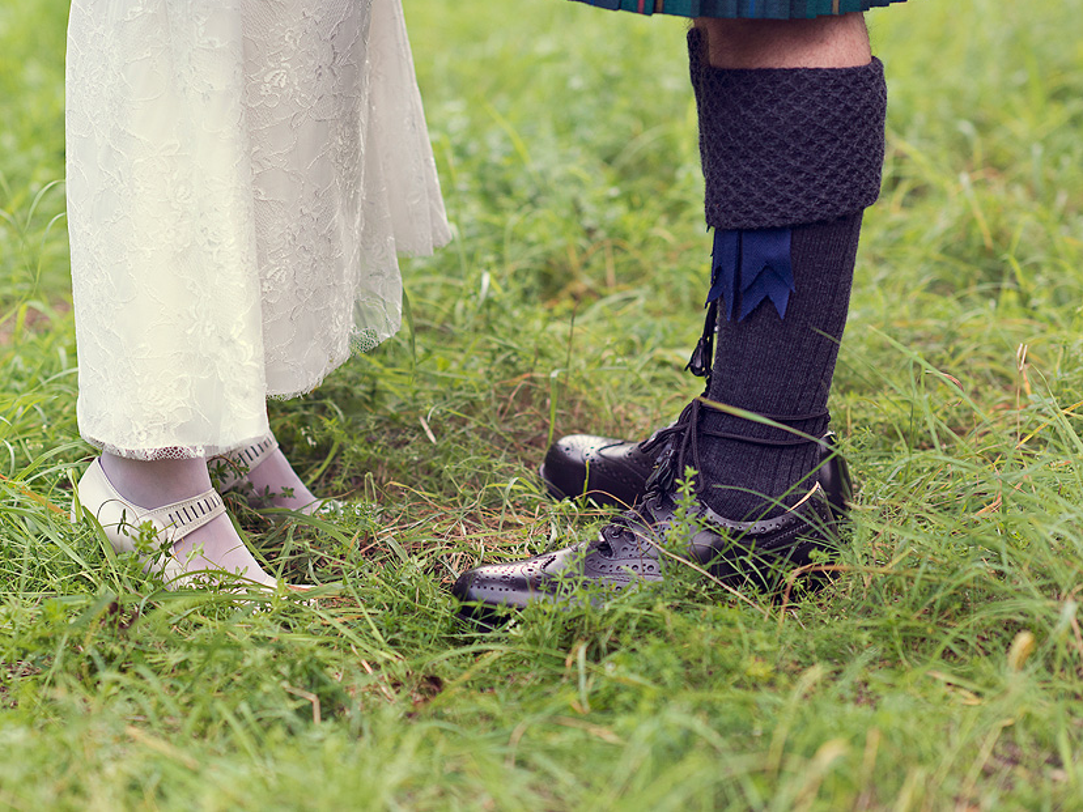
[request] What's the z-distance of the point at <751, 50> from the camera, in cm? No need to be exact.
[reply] 125 centimeters
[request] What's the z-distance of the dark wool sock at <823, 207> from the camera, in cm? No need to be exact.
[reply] 124 centimeters
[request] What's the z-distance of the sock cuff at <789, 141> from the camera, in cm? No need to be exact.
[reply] 123 centimeters
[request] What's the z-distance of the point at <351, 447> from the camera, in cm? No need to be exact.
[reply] 155 centimeters
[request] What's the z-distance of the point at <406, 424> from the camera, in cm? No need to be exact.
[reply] 161 centimeters
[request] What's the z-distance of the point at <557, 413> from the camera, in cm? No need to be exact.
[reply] 166 centimeters
